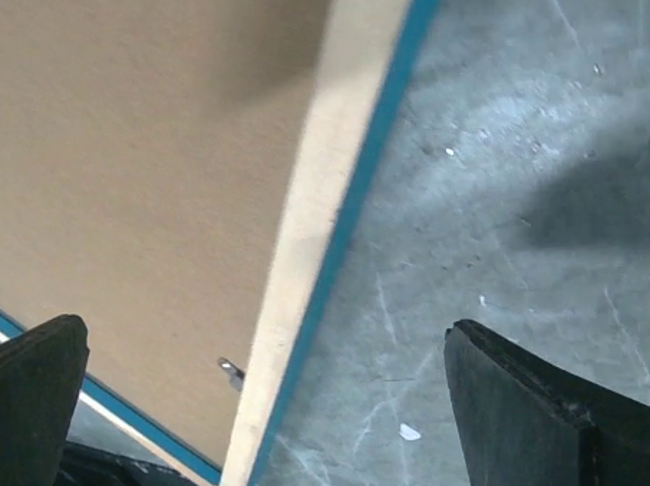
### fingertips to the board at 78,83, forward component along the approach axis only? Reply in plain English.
Projected onto the approach axis, the distance from the fingertips to the board at 78,83 comes to 9.4 cm.

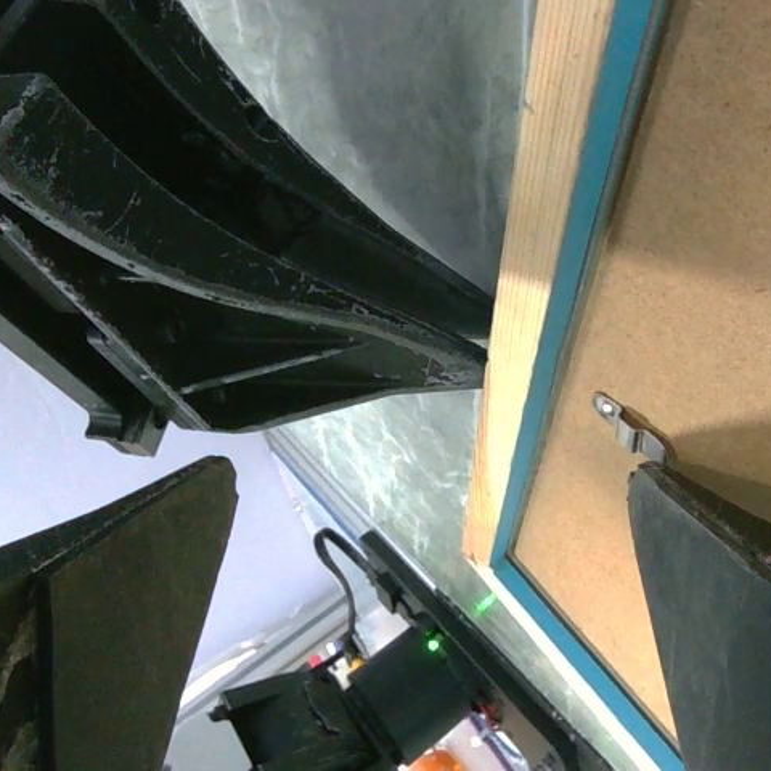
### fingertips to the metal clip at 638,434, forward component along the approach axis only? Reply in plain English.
Projected onto the approach axis, the distance from the fingertips to the metal clip at 638,434 comes to 0.6 cm.

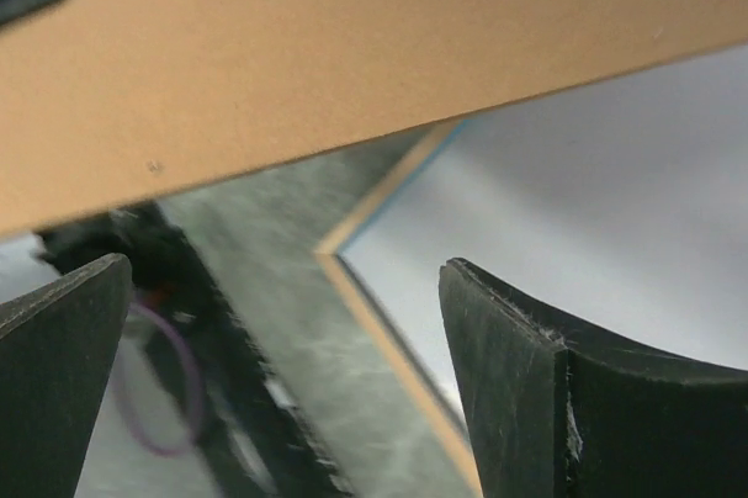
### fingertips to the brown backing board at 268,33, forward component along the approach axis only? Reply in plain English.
Projected onto the approach axis, the distance from the fingertips to the brown backing board at 268,33 comes to 11.8 cm.

